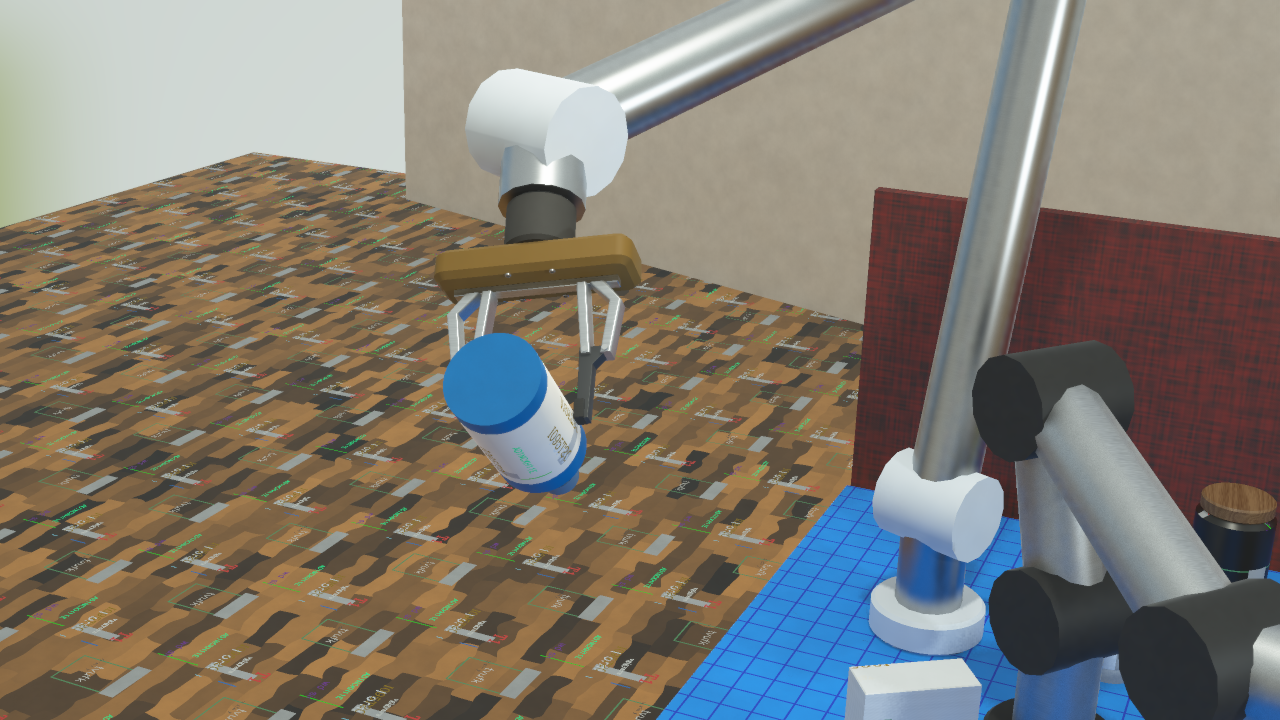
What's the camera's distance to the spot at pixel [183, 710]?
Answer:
2.90 m
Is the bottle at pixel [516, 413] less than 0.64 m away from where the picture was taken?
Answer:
no
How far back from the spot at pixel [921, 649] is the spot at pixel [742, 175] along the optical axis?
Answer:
3.75 m
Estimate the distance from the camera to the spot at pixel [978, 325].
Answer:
1.50 m
